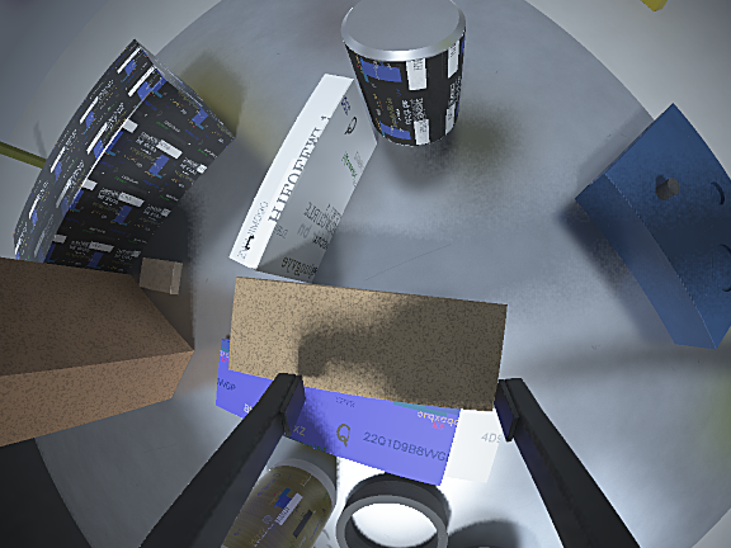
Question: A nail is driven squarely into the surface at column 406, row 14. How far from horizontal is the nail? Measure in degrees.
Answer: 90°

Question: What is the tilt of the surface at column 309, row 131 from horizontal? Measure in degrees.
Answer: 0°

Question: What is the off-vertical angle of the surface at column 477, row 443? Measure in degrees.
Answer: 90°

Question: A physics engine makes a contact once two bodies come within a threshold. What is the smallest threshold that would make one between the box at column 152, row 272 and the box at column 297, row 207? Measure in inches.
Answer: 4.7 in

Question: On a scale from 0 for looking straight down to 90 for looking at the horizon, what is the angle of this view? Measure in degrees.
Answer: 13°

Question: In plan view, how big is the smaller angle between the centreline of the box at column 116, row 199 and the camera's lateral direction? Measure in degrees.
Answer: 42°

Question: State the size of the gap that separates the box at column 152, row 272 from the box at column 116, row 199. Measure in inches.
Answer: 0.7 in

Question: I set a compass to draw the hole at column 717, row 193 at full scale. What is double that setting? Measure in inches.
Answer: 0.8 in

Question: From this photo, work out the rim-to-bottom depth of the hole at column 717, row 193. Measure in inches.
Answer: 0.2 in

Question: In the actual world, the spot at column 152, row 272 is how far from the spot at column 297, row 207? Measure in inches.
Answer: 7.8 in

